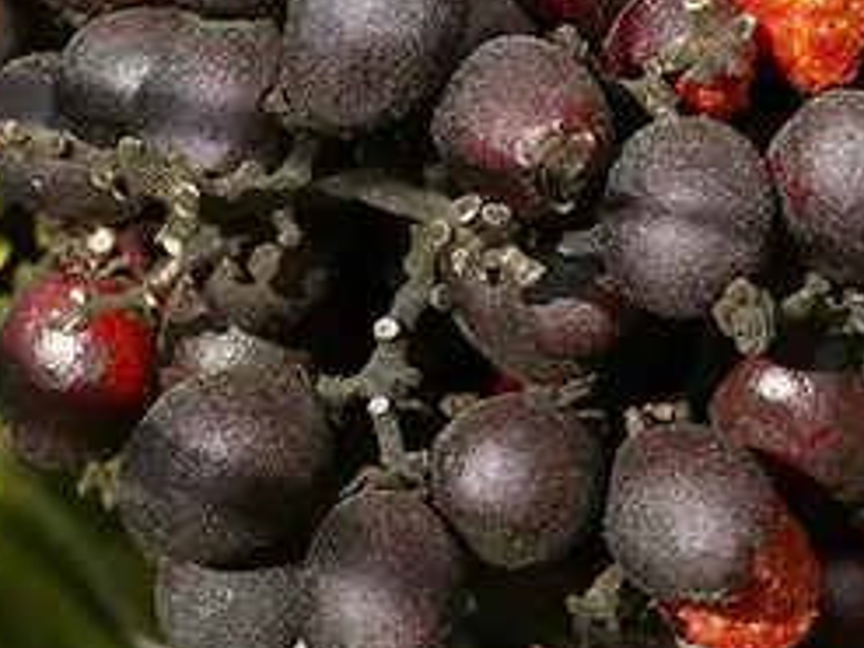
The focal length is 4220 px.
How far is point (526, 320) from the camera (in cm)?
33.9
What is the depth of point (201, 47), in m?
0.34
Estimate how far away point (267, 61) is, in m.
0.34
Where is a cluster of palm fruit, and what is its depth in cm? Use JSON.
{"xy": [592, 260], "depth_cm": 33.8}
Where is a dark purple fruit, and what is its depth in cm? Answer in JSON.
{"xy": [225, 457], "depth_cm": 33.5}
